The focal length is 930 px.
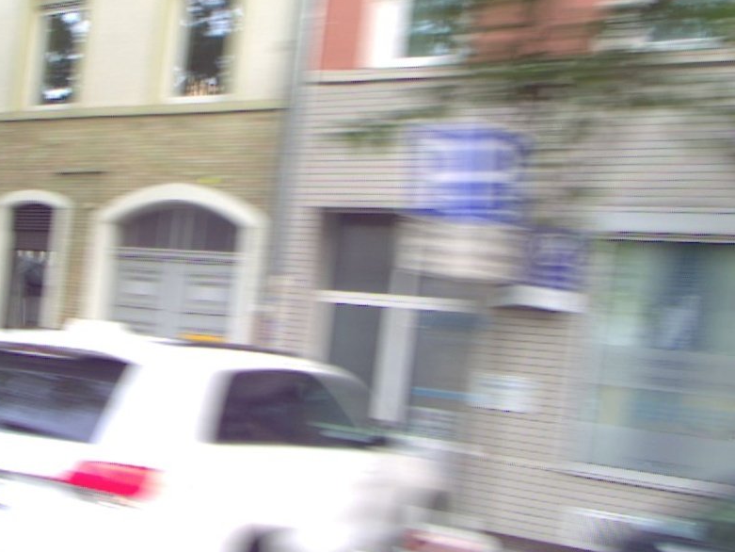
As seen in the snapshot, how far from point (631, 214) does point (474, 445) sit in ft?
17.0

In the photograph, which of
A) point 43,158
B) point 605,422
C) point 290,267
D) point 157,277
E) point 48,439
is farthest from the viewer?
point 43,158

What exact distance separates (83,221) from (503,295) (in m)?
8.76

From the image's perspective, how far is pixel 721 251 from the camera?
32.4 ft

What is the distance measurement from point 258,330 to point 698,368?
15.4ft

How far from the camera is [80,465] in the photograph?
12.2 feet

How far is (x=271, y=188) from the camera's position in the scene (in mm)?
11617

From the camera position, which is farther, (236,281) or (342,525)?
(236,281)

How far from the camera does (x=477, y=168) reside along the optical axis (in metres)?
4.34

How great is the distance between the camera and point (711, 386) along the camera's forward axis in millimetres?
9542

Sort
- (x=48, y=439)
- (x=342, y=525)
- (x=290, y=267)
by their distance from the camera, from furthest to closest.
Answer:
(x=290, y=267) > (x=342, y=525) > (x=48, y=439)

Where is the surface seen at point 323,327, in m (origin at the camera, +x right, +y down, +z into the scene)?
(-0.56, 0.60, 11.57)

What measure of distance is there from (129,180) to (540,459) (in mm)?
6331

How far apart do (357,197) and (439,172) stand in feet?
22.9

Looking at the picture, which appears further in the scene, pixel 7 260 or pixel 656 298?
pixel 7 260

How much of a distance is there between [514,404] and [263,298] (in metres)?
3.18

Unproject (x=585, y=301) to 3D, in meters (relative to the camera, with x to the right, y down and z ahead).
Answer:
(2.16, 0.28, 10.06)

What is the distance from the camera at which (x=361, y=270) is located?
13092 mm

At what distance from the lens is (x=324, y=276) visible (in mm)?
11703

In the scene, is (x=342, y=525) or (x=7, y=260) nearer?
(x=342, y=525)

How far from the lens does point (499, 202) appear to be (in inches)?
172

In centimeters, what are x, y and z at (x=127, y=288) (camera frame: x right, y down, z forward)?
(-326, 13, 1240)

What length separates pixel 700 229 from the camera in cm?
982
